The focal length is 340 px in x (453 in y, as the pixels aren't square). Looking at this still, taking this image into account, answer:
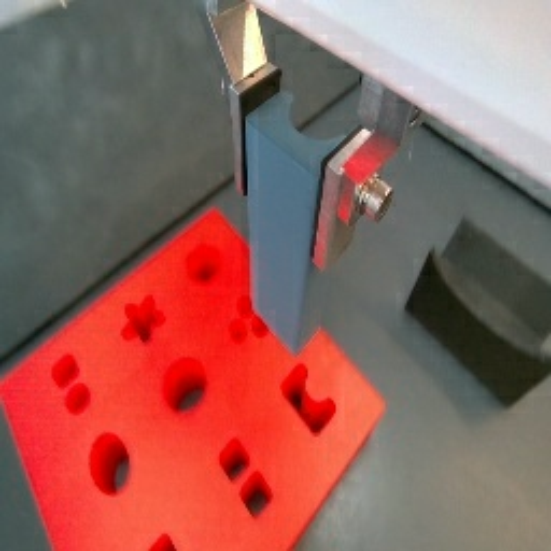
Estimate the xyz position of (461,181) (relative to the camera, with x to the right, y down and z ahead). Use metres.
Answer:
(0.265, -0.099, 0.460)

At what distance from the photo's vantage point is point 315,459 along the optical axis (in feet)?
0.823

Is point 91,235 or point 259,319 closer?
point 259,319

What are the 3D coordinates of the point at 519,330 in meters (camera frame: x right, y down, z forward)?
(0.261, 0.041, 0.347)

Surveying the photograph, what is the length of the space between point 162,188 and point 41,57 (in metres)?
0.151

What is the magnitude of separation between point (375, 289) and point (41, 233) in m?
0.361

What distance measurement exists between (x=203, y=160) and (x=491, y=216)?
1.231 feet

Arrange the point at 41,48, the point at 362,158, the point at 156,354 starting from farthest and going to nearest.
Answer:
the point at 41,48
the point at 156,354
the point at 362,158

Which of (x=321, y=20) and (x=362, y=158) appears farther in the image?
(x=362, y=158)

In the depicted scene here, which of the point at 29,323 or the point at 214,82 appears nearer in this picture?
the point at 29,323

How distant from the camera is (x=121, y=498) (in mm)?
238

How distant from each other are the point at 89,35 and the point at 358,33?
392 mm

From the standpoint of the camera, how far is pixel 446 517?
0.276 metres

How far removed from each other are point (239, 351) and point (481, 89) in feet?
0.814

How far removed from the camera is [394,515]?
0.910 feet

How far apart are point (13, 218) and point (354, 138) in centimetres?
36.3

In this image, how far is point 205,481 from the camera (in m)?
0.244

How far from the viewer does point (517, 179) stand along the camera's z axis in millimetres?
446

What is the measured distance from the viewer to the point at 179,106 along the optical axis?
0.411 meters

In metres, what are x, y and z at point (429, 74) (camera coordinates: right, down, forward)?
(0.032, -0.030, 0.067)

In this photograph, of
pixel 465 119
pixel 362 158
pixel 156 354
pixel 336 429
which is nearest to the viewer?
pixel 465 119

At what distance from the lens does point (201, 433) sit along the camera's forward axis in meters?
0.259

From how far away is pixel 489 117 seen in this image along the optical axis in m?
0.063
